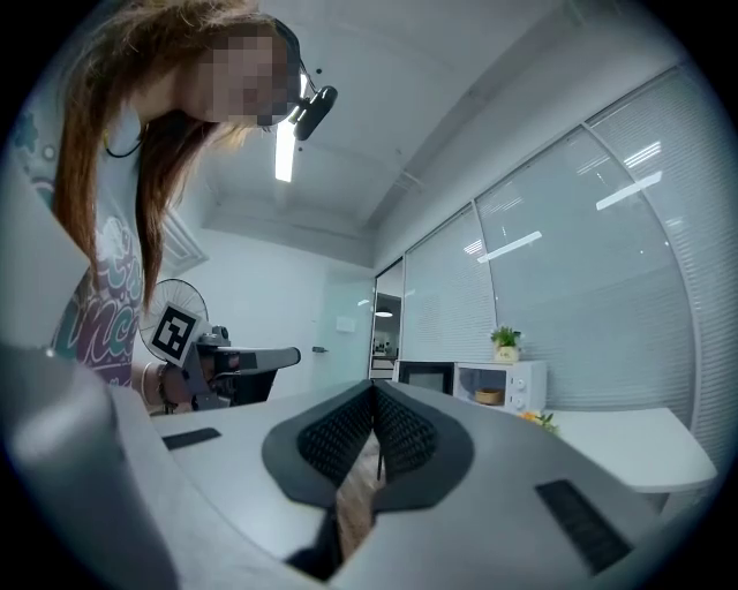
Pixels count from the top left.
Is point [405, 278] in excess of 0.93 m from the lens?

Yes

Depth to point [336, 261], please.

Approx. 2.84 m

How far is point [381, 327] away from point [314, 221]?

Approx. 2.18 m

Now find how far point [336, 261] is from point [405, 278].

Approx. 1.30 m

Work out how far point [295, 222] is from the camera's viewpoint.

Approx. 2.73 m

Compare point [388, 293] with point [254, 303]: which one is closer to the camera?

Point [254, 303]

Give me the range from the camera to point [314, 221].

Approx. 2.87 m

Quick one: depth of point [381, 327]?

Approx. 2.78 m

